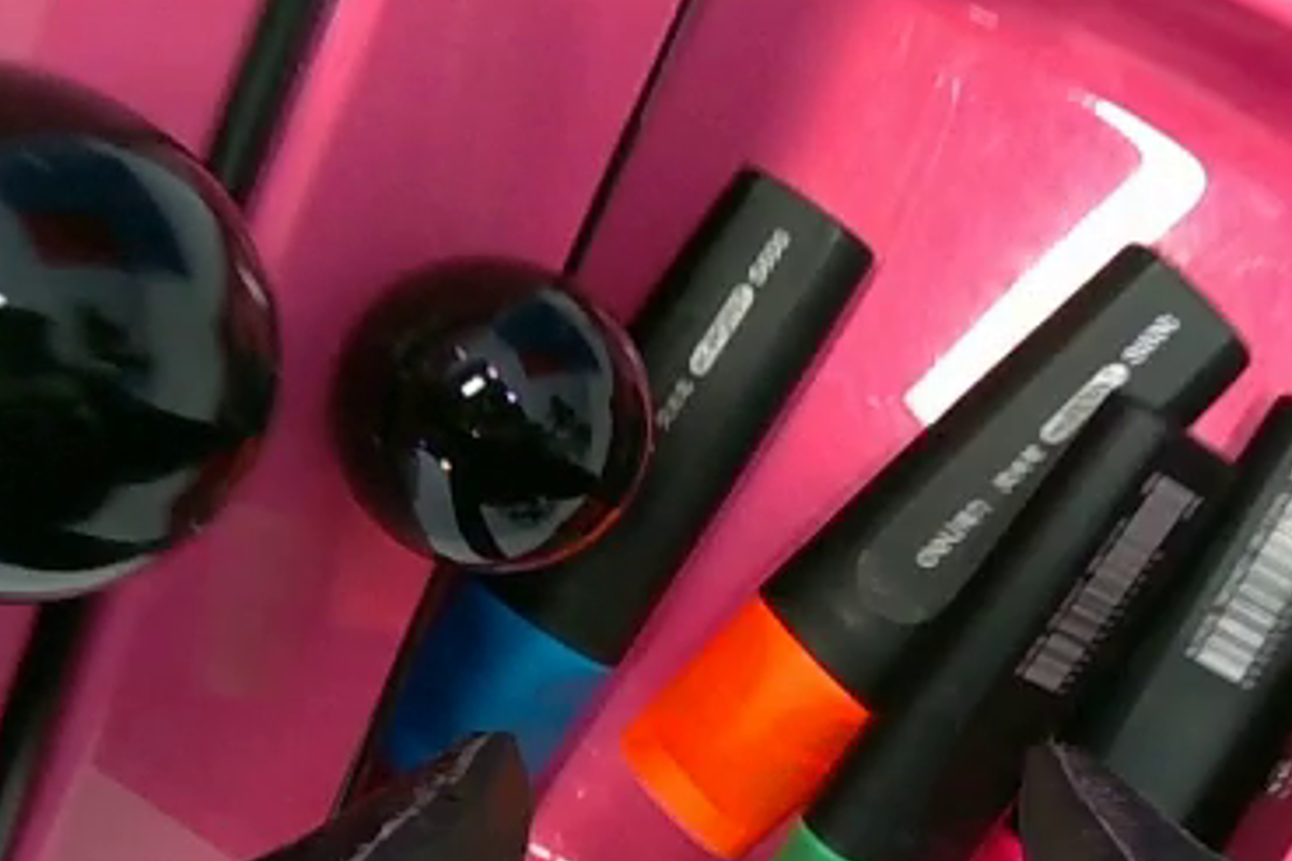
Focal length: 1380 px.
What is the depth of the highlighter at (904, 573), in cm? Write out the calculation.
Real size ~ 10.4 cm
Endpoints: (666, 808), (1193, 290)
Size in the image = sqrt((1193 - 666)**2 + (808 - 290)**2) = 739 px
Distance from the camera = focal length * real size / size in the image = 1380 * 10.4 / 739 = 19.4 cm
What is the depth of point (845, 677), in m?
0.19
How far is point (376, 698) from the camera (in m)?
0.17
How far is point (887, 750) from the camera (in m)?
0.19
